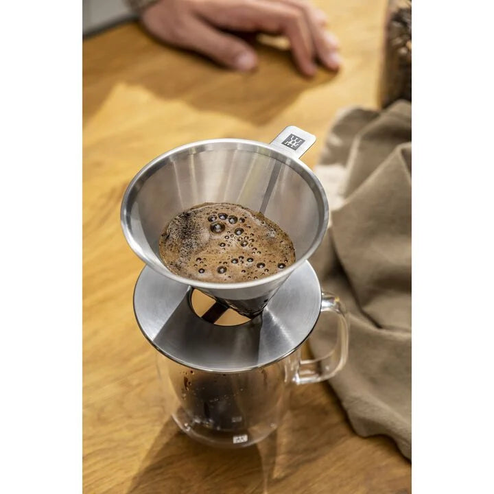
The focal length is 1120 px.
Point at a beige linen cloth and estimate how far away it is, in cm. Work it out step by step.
Position in the image: (370, 265)
Edges: (362, 109), (376, 433)
Apparent size = √((376 − 362)² + (433 − 109)²) = 324 px
Real size ≈ 25.1 cm
Depth = focal length × real size / apparent size = 1120 × 25.1 / 324 = 86.8 cm
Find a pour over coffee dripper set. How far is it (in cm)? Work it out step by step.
Position in the image: (274, 307)
Edges: (228, 139), (239, 447)
Apparent size = √((239 − 228)² + (447 − 139)²) = 308 px
Real size ≈ 18.9 cm
Depth = focal length × real size / apparent size = 1120 × 18.9 / 308 = 68.7 cm
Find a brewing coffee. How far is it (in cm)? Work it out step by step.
Position in the image: (225, 245)
Edges: (160, 241), (293, 249)
Apparent size = √((293 − 160)² + (249 − 241)²) = 133 px
Real size ≈ 8.2 cm
Depth = focal length × real size / apparent size = 1120 × 8.2 / 133 = 69.1 cm
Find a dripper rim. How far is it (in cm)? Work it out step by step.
Position in the image: (208, 284)
Edges: (120, 222), (326, 202)
Apparent size = √((326 − 120)² + (222 − 202)²) = 207 px
Real size ≈ 11.8 cm
Depth = focal length × real size / apparent size = 1120 × 11.8 / 207 = 63.8 cm
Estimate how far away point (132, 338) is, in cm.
83.1
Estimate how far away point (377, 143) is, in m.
0.95
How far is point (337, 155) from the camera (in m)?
0.97
